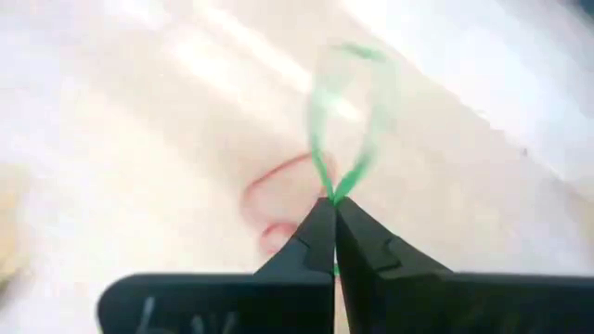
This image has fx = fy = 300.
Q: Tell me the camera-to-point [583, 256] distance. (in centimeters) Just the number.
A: 21
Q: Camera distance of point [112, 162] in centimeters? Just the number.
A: 20
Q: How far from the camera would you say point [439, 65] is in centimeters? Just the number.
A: 20
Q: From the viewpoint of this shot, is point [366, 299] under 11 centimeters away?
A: Yes
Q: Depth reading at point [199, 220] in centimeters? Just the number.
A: 20
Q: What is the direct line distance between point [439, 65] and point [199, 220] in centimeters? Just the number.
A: 19
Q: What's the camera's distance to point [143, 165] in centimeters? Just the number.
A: 20
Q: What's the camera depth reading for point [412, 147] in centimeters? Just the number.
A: 20
